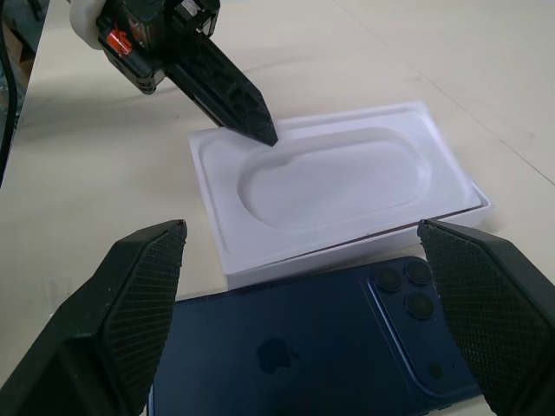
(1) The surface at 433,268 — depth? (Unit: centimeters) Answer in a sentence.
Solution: Along the camera's viewing axis, the surface at 433,268 is 9.4 cm out.
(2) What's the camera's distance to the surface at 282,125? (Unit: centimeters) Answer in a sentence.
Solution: The distance between the camera and the surface at 282,125 comes out to 22.1 cm.
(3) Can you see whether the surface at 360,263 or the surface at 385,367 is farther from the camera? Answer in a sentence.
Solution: Seen from the camera, of the surface at 360,263 and the surface at 385,367 the further one is the surface at 360,263.
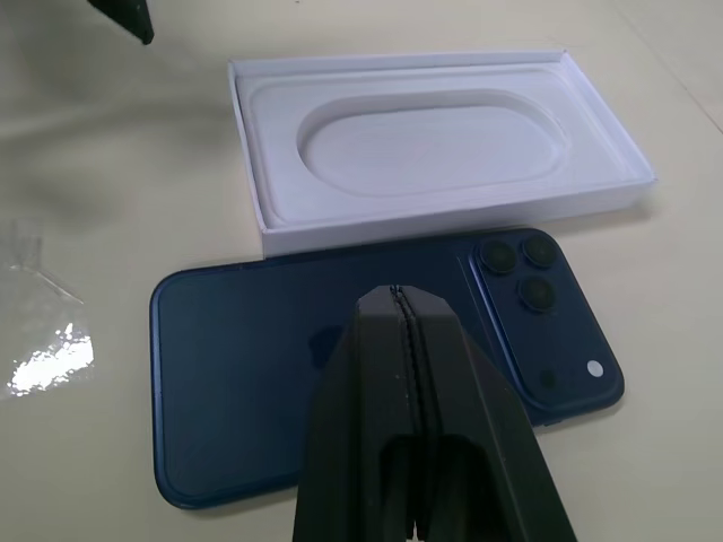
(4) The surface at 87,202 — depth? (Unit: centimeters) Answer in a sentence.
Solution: Along the camera's viewing axis, the surface at 87,202 is 16.9 cm out.
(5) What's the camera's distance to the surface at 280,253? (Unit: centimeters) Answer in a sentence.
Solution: The distance between the camera and the surface at 280,253 comes out to 16.4 cm.
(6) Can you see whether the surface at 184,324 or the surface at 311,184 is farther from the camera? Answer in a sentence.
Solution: Seen from the camera, of the surface at 184,324 and the surface at 311,184 the further one is the surface at 311,184.
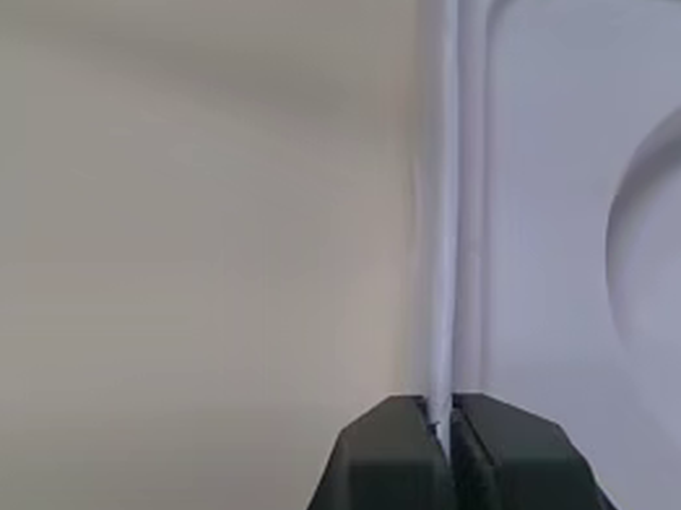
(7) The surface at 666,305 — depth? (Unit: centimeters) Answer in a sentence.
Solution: Along the camera's viewing axis, the surface at 666,305 is 11.7 cm out.
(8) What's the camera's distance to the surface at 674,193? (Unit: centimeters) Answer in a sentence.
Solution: The distance between the camera and the surface at 674,193 comes out to 12.2 cm.
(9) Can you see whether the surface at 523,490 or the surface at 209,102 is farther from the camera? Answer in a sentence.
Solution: Seen from the camera, of the surface at 523,490 and the surface at 209,102 the further one is the surface at 209,102.
